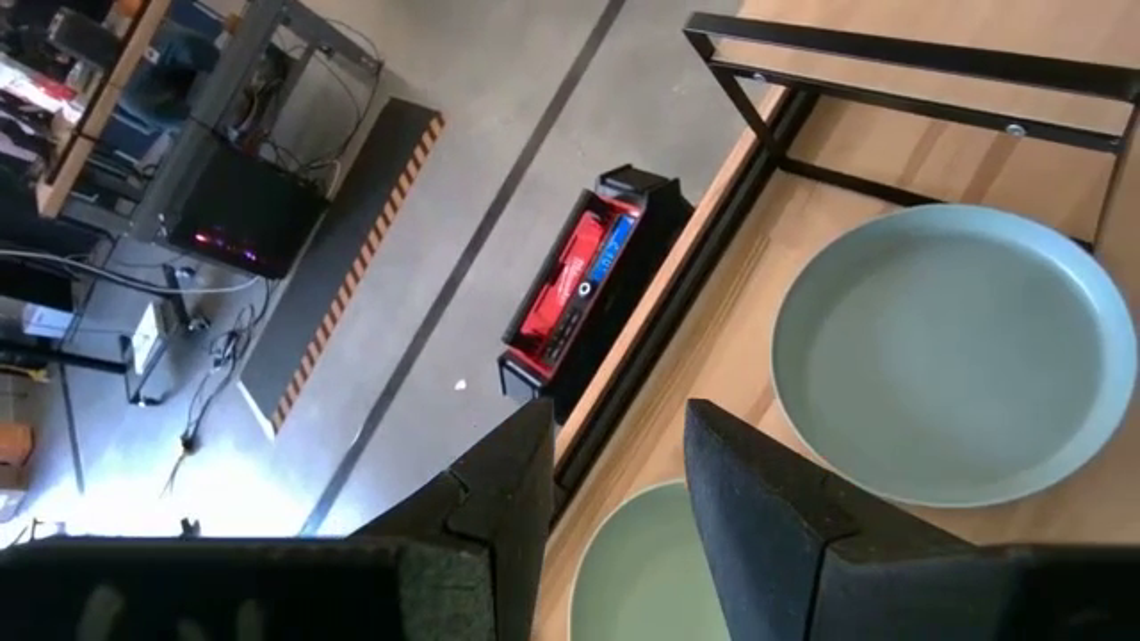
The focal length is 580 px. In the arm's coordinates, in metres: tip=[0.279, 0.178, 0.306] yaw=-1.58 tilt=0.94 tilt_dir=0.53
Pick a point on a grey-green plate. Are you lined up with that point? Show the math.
Grey-green plate: pixel (955, 337)
Where the gripper would land, going straight down: (897, 530)
Offset right in the picture ≈ 0.056 m
Offset up in the picture ≈ 0.112 m
Picture right, in the arm's axes = (cos(yaw), sin(yaw)) = (cos(-1.58), sin(-1.58)) = (-0.009, -1.000)
Picture up, in the arm's axes = (-sin(yaw), cos(yaw)) = (1.000, -0.009)
Move = offset right × picture right + offset up × picture up = 0.056 × (-0.009, -1.000) + 0.112 × (1.000, -0.009) = (0.111, -0.057) m
New position = tip + move = (0.279, 0.178) + (0.111, -0.057) = (0.390, 0.121) m
Length of the move = √(0.111² + (-0.057)²) = 0.125 m
Lined up (within 0.02 m)? 0.125 ≥ 0.02, so no
